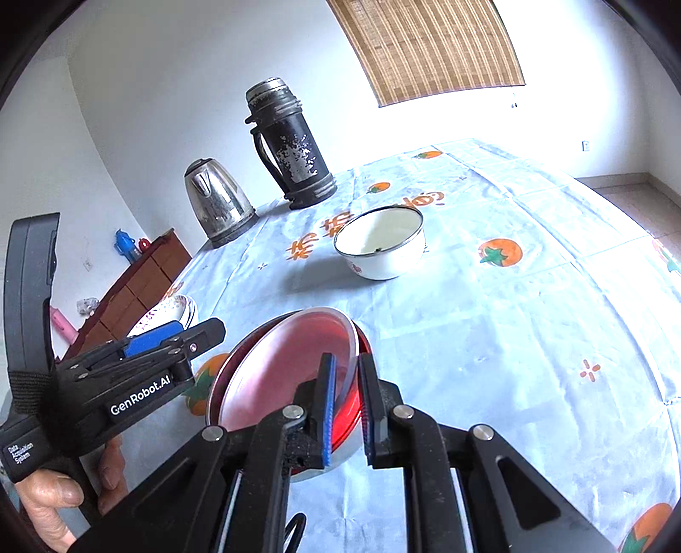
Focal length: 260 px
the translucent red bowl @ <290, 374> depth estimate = 176 mm
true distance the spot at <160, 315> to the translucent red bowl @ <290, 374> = 379 mm
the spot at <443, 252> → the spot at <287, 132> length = 440 mm
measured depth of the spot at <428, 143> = 1557 mm
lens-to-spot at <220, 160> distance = 1713 mm
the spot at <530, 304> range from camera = 190 mm
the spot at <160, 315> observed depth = 401 mm
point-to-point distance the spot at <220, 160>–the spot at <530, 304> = 2178 mm
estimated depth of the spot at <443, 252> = 291 mm
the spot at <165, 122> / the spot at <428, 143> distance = 2120 mm
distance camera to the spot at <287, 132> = 492 mm
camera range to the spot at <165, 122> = 1451 mm
